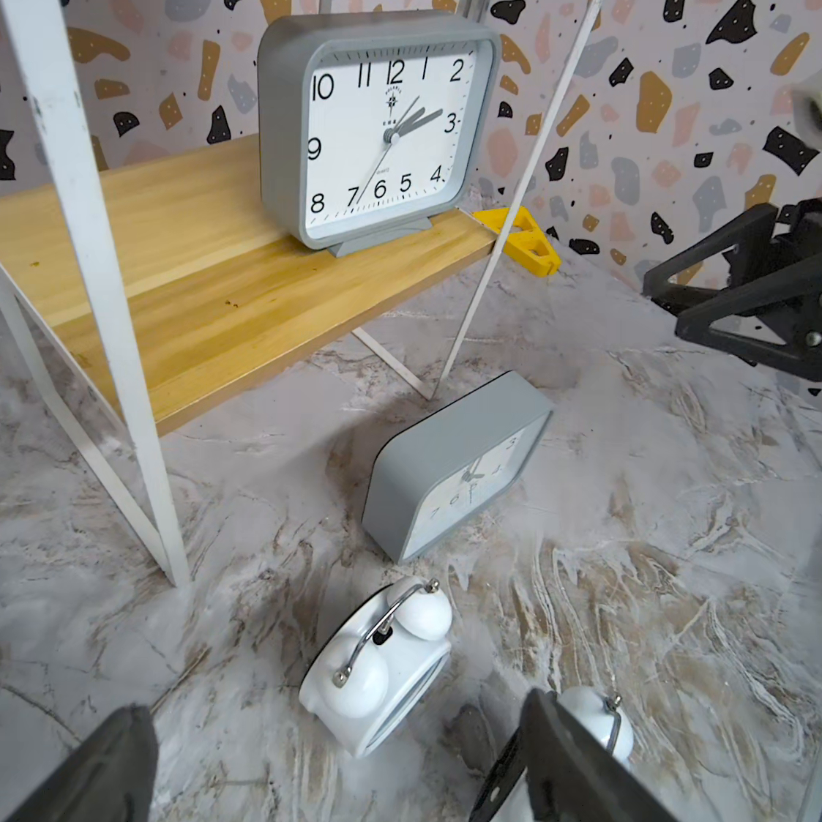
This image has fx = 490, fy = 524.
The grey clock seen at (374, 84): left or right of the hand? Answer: I'm going with right.
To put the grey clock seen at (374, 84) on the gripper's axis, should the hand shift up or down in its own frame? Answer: It's up in the gripper's frame.
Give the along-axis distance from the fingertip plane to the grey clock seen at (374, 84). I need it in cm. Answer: Close to 24.8 cm.
